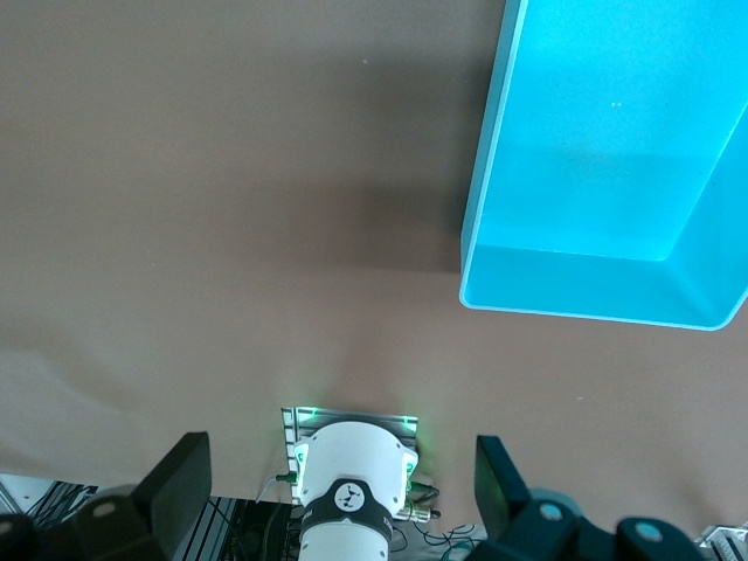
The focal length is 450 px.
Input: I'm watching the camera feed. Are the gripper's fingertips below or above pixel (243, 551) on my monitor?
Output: Above
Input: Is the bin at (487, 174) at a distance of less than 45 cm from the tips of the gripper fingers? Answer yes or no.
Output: Yes
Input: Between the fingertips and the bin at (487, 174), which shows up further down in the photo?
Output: The fingertips
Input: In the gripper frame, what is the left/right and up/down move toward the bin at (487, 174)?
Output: Right: 9.4 cm, then up: 11.9 cm
